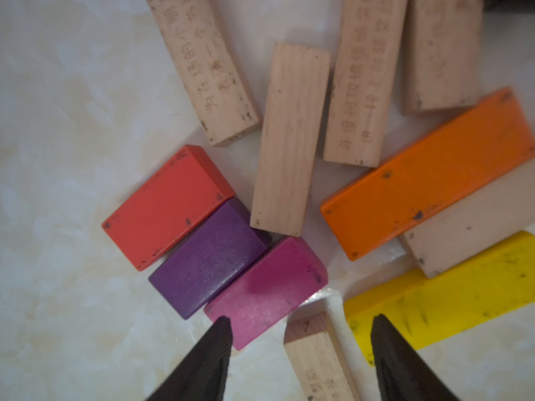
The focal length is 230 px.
[request] Scanning the image column by column from left to right, which do you reach first, the plain wood block seen at [190, 21] or the magenta block seen at [283, 279]?
[reply] The plain wood block
[request] If a push sent the magenta block seen at [283, 279] sliding away from the wooden block seen at [484, 142], which direction would it head from the camera's viewpoint, left or right?
[reply] Left
[request] Is the wooden block seen at [484, 142]'s pixel x-coordinate greater than half the image width?
[reply] Yes
